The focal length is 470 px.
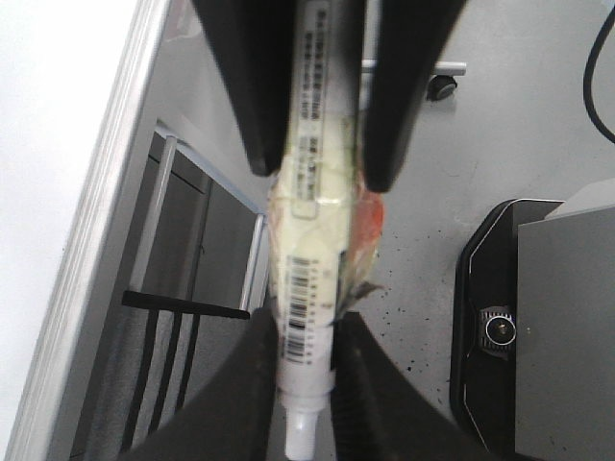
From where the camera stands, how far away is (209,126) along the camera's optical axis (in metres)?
0.47

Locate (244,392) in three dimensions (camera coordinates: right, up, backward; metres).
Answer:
(-0.010, -0.029, -0.077)

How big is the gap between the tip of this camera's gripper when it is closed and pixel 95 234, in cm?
19.4

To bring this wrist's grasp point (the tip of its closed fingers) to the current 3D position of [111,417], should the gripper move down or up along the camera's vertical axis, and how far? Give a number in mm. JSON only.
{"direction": "down", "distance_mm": 121}

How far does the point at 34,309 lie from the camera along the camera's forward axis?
0.25 meters

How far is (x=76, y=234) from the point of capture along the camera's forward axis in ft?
0.87

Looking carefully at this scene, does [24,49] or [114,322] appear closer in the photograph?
[24,49]

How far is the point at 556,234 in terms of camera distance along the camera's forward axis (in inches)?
27.65

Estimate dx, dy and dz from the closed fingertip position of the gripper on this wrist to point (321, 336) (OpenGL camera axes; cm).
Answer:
(0.3, 0.7, 1.7)

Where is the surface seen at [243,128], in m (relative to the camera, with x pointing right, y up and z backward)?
(-0.013, 0.017, -0.096)

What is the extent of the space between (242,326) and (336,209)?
0.53 meters

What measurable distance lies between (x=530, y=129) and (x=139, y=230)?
0.95 meters

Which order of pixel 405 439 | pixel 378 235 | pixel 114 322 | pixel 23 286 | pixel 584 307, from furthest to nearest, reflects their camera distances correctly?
pixel 584 307 → pixel 114 322 → pixel 23 286 → pixel 378 235 → pixel 405 439

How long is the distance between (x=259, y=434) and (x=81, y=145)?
0.25m

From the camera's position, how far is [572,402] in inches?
23.95

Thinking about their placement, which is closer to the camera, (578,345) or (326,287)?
(326,287)

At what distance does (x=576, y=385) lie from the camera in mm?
607

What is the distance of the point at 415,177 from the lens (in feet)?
3.55

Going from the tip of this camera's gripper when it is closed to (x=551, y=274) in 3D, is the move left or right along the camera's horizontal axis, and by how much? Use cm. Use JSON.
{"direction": "right", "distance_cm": 35.8}

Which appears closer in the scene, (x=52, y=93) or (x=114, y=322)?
(x=52, y=93)

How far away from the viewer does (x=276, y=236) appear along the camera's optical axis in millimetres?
101

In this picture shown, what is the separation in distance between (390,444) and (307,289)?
0.124 feet

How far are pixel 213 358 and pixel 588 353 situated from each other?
0.45 m

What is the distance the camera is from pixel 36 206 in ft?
0.83

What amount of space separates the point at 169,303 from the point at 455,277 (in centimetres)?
71.0

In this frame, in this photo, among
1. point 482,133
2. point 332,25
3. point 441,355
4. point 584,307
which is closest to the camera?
point 332,25

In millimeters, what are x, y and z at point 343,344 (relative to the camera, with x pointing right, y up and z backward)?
(7, -27, -96)
